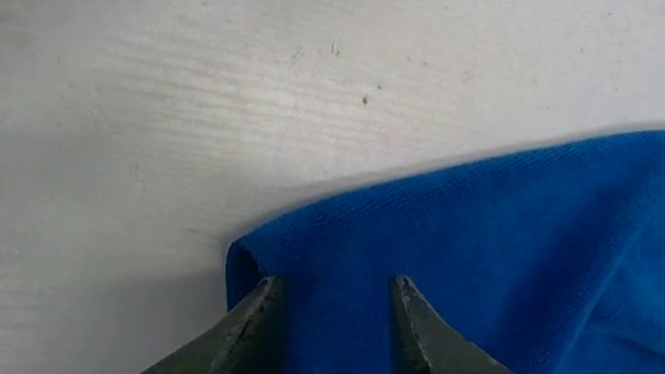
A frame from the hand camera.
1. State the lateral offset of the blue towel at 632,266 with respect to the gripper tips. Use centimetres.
right 11.4
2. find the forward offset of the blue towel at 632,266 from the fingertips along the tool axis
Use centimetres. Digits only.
4.8
